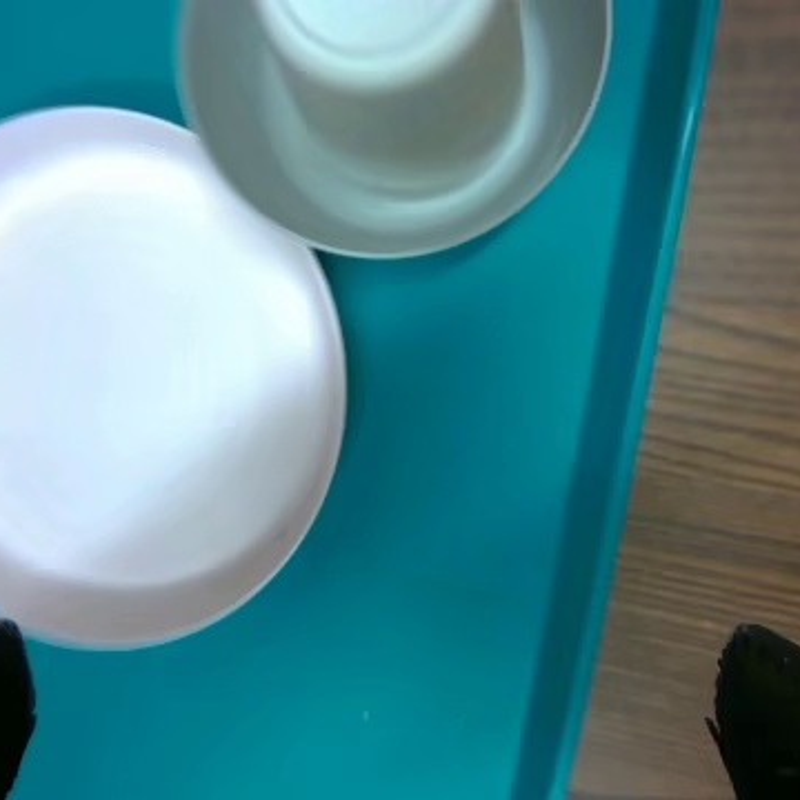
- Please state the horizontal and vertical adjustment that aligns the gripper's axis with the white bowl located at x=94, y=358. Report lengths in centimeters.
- 10.6 cm to the left; 2.9 cm down
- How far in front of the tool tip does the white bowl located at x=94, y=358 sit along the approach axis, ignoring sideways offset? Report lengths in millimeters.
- ~181 mm
